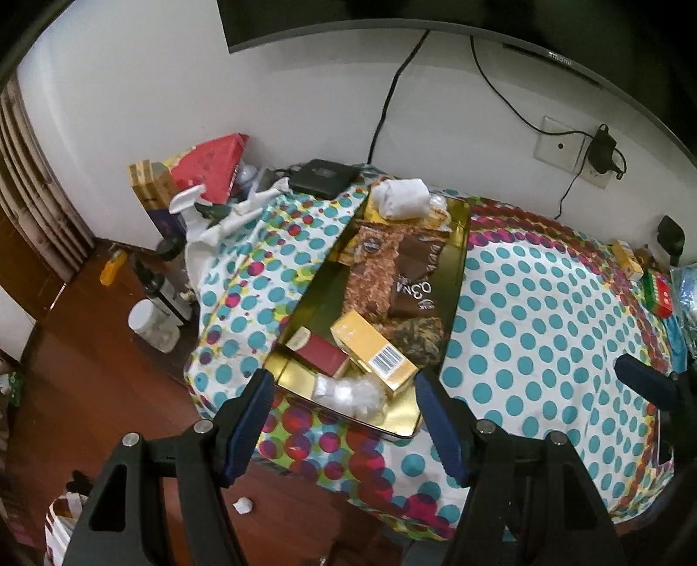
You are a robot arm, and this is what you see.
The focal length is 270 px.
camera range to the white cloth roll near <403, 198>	30cm
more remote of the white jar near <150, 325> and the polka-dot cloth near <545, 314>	the white jar
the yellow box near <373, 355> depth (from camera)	23cm
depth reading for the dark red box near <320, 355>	26cm
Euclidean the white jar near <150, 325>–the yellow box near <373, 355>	43cm
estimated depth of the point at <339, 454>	23cm
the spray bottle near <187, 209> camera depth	42cm
